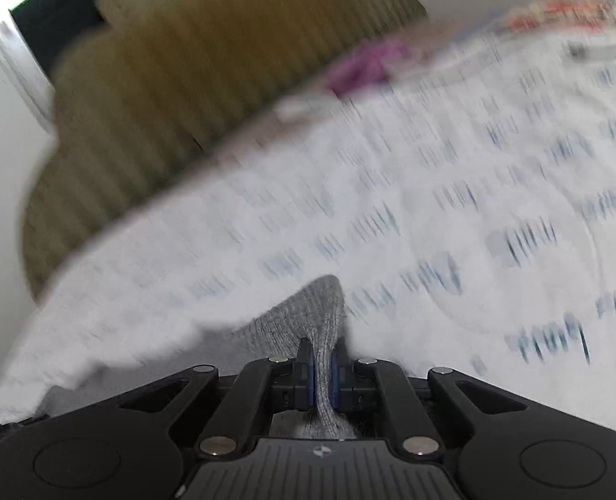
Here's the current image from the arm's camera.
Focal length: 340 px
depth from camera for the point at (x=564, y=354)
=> 10.8 centimetres
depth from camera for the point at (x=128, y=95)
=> 80.2 centimetres
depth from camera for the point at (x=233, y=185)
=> 45.1 centimetres
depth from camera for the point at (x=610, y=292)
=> 11.1 centimetres
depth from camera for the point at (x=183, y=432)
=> 6.5 centimetres
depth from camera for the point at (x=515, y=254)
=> 15.9 centimetres
